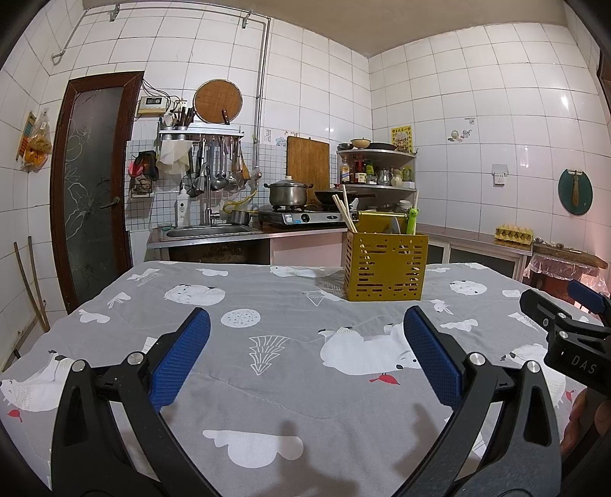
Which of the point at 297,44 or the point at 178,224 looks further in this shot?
the point at 297,44

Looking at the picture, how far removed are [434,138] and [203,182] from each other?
1.943m

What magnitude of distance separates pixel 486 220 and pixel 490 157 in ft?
1.688

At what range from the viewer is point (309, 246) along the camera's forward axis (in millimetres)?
1412

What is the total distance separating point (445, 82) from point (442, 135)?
550 mm

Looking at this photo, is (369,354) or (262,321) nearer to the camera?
(369,354)

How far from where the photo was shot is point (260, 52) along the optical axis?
4.850ft

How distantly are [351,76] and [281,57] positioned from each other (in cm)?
86.9

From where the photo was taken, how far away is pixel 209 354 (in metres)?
0.248

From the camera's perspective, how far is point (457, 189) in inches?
65.71

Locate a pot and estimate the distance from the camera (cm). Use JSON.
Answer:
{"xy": [287, 193], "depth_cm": 144.3}

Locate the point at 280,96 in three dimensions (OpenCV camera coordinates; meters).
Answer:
(-0.207, -1.213, 1.675)

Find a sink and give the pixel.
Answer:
(208,230)

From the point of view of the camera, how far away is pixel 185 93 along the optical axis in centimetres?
125.3

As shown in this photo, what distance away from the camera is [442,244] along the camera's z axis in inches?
51.94

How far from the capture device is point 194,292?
1.361ft

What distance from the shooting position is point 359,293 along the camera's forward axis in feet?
1.404

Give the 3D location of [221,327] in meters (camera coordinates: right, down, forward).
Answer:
(-0.122, 0.121, 0.312)
